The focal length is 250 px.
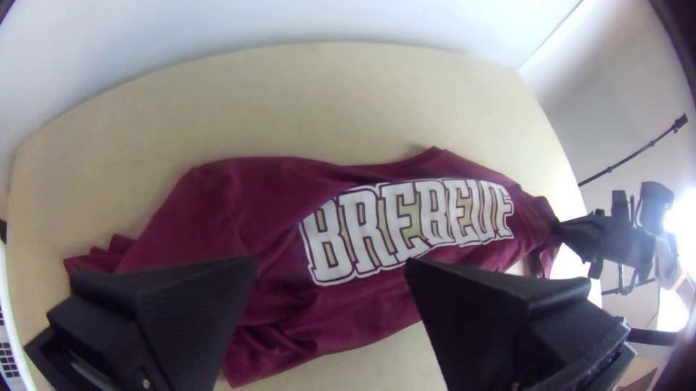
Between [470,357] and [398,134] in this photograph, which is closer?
[470,357]

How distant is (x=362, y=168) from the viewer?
0.276m

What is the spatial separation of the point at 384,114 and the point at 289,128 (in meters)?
0.127

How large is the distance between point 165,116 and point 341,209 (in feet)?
0.791

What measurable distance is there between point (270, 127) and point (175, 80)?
167 millimetres

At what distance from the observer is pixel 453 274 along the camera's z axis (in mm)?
71

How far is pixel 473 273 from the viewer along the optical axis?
6.7 cm

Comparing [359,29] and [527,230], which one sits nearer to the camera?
[527,230]

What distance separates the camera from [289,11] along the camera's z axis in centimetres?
35.5

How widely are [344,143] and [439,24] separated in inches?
18.82

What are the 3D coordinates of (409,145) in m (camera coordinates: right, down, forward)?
(0.102, -0.071, 0.304)

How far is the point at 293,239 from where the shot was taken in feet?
0.730

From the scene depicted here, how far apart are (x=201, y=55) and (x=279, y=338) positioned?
0.479 metres

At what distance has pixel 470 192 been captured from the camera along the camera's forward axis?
0.272m

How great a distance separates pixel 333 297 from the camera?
0.190 m

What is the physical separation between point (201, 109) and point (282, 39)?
26.5 centimetres

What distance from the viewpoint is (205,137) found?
0.250m

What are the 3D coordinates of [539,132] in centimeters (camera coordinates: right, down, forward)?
(48.8, -16.0, 41.7)

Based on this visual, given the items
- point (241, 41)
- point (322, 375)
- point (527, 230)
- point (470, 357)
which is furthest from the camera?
point (241, 41)

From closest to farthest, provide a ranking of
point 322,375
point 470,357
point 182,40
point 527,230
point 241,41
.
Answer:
point 470,357, point 322,375, point 527,230, point 182,40, point 241,41

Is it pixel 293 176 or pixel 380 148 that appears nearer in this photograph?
pixel 293 176

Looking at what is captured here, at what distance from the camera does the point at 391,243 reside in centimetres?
24.3

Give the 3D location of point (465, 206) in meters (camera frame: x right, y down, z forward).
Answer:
(0.163, 0.008, 0.271)
